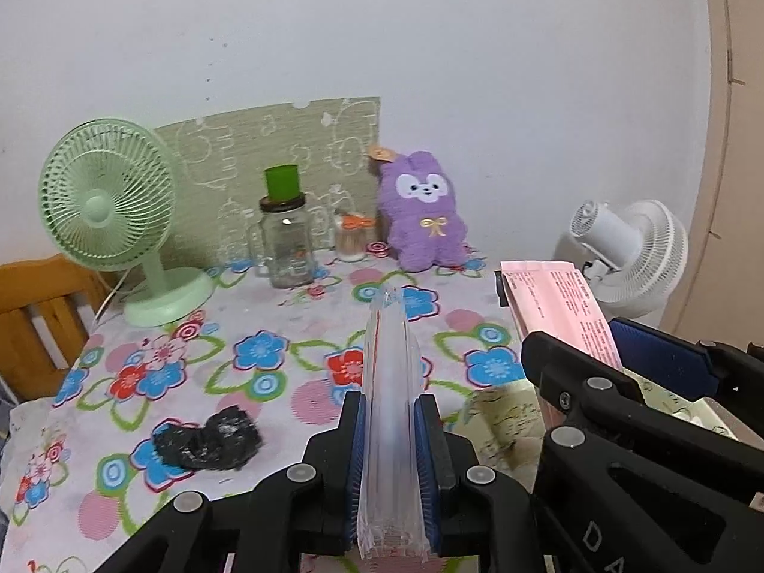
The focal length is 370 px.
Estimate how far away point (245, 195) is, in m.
0.611
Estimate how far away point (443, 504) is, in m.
0.072
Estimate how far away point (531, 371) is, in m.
0.123
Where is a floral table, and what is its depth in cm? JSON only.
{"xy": [274, 380], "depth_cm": 39.6}
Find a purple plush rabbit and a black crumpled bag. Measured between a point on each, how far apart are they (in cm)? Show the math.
Purple plush rabbit: pixel (424, 219), depth ≈ 58.4 cm
Black crumpled bag: pixel (207, 441), depth ≈ 28.8 cm
Gap across the image ≈ 34.4 cm
Depth gap = 58.4 - 28.8 = 29.6 cm
Straight-line distance = sqrt(gap across the image^2 + depth gap^2) = sqrt(34.4^2 + 29.6^2) = 45.4 cm
